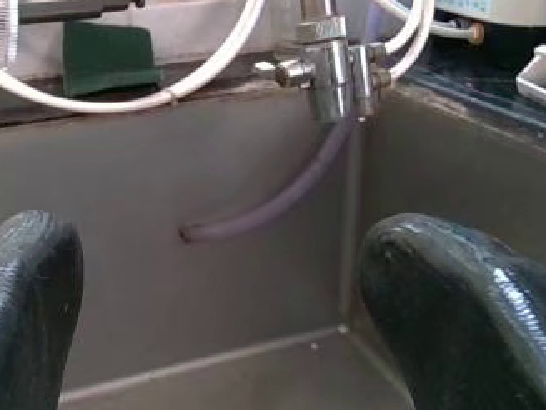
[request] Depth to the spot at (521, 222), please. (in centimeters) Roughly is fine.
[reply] approximately 37cm
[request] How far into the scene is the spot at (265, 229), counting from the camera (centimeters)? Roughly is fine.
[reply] approximately 50cm
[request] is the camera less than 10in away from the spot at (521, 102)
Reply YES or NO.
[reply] NO
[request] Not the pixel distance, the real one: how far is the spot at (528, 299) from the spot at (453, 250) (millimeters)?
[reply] approximately 13mm
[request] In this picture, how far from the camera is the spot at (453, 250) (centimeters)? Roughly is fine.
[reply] approximately 9cm
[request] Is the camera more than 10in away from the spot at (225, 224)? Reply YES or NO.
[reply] YES
